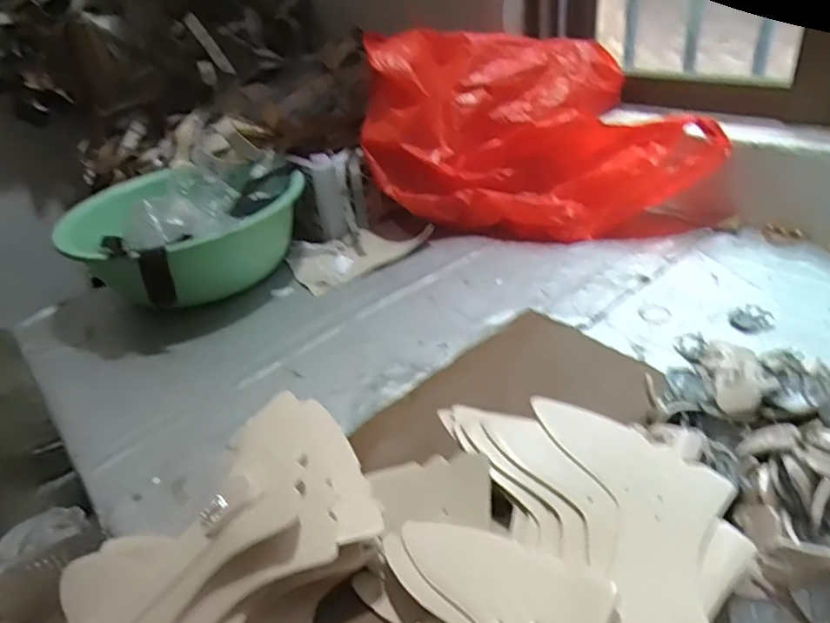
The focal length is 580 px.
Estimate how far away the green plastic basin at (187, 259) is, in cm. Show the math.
Edge pixels: (51, 236), (291, 240)
Physical span ≈ 33.6 cm
Span in the image = √((291 - 51)² + (240 - 236)²) = 240 px
Depth = focal length × physical span / span in the image = 580 × 33.6 / 240 = 81.2 cm
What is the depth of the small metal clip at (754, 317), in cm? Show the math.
Edge pixels: (728, 319), (774, 319)
Physical span ≈ 4.7 cm
Span in the image = 774 - 728 = 46 px
Depth = focal length × physical span / span in the image = 580 × 4.7 / 46 = 59.3 cm
